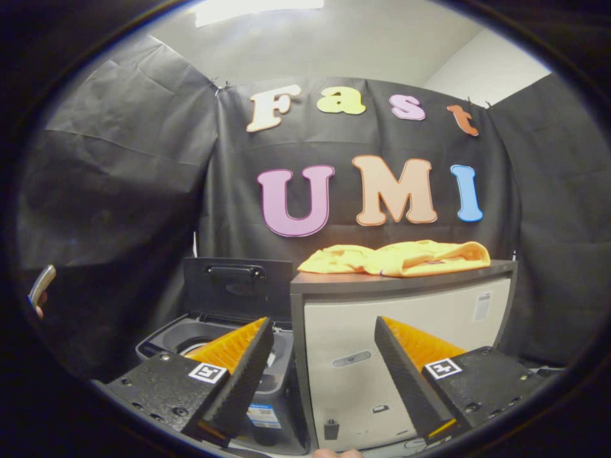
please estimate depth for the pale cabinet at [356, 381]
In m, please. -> 0.217 m
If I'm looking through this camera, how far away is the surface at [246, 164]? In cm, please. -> 80.6 cm
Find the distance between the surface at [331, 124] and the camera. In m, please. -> 0.782 m
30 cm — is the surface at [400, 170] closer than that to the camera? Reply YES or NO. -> NO
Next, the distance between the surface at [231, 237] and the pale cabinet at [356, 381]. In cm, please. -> 72.4 cm
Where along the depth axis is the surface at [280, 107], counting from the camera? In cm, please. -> 78.2 cm
